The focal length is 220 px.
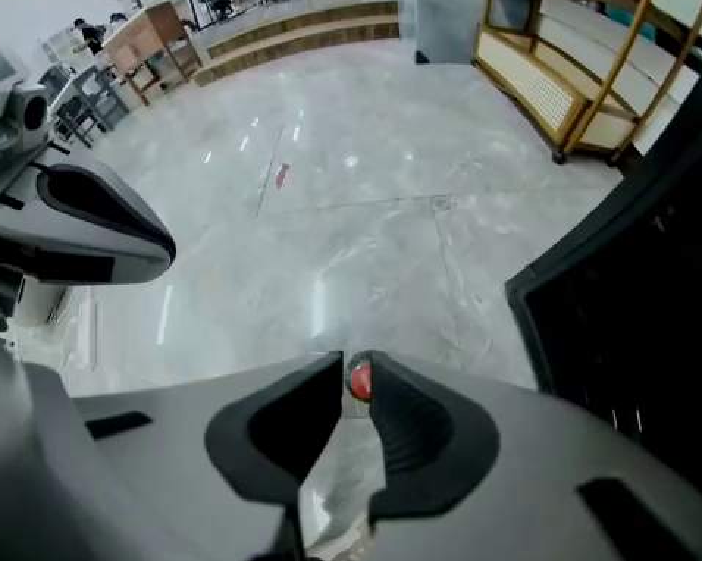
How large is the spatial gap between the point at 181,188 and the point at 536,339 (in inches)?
40.00

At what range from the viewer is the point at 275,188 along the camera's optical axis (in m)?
0.528

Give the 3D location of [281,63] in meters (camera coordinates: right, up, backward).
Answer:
(-0.437, 1.278, -0.921)

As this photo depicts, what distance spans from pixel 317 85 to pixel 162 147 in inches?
33.49

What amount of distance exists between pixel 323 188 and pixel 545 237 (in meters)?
0.516

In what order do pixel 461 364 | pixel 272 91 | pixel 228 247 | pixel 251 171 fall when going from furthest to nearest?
pixel 272 91 > pixel 251 171 > pixel 228 247 > pixel 461 364

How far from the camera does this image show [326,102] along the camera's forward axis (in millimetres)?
649

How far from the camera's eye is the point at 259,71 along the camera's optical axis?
0.937m

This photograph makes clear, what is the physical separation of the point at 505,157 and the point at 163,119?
190.5 cm

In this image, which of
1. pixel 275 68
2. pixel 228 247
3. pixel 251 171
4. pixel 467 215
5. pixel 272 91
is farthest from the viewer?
pixel 275 68

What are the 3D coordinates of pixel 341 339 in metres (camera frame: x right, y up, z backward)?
(-0.016, -0.103, -0.384)

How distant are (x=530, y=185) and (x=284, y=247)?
60.2cm

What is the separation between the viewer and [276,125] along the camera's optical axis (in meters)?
0.640

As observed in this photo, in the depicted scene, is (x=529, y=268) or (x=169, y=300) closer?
(x=529, y=268)

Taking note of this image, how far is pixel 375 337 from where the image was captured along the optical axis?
37.8cm

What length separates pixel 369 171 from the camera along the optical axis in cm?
49.7

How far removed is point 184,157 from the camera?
0.696m

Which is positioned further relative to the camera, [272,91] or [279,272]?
[272,91]

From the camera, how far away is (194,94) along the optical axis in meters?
1.033

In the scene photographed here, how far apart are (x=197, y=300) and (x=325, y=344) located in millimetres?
319

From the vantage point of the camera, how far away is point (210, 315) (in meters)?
0.440

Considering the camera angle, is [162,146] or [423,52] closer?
[423,52]

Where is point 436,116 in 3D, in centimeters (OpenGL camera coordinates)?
(26.6, 49.3, -53.6)
